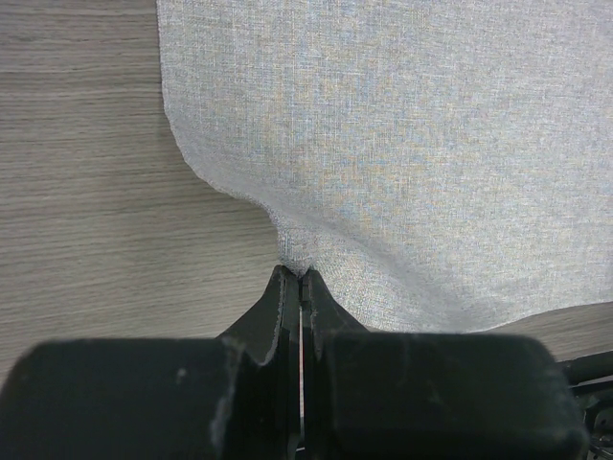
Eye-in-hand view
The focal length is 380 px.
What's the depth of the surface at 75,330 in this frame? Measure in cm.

It's about 21.5 centimetres away.

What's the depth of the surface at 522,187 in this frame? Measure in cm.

It's about 26.8 centimetres away.

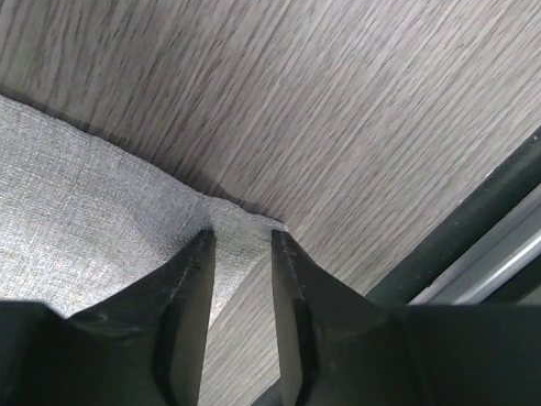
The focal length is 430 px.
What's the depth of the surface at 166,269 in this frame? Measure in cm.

It's about 10.4 centimetres away.

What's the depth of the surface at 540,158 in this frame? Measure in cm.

It's about 17.5 centimetres away.

